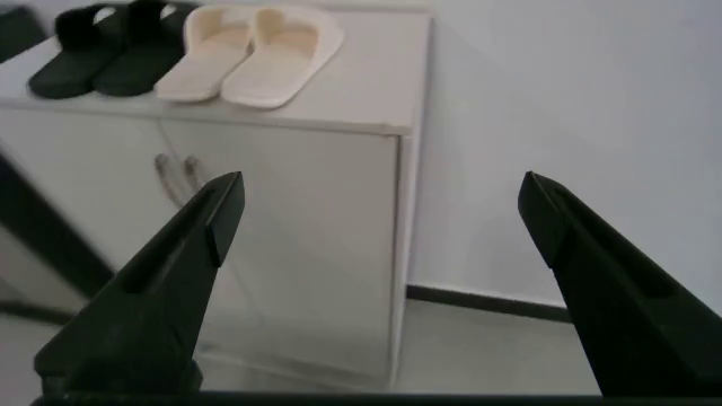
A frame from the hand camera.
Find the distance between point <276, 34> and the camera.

Point <276, 34> sits 16.2 inches from the camera.

